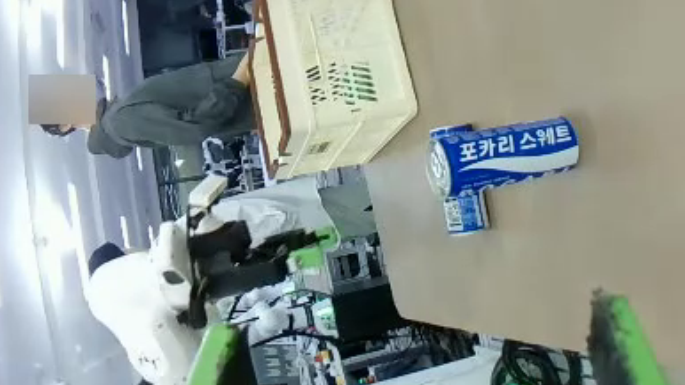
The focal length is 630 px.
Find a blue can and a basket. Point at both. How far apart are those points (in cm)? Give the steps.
Blue can: pixel (471, 162), depth ≈ 54.1 cm
Basket: pixel (332, 89), depth ≈ 91.7 cm
Difference across the image ≈ 20.3 cm
Depth difference = 91.7 - 54.1 = 37.6 cm
Distance = sqrt(difference across the image^2 + depth difference^2) = sqrt(20.3^2 + 37.6^2) = 42.7 cm
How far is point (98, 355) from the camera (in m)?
4.546
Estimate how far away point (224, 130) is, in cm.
208.2
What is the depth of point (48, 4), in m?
4.644
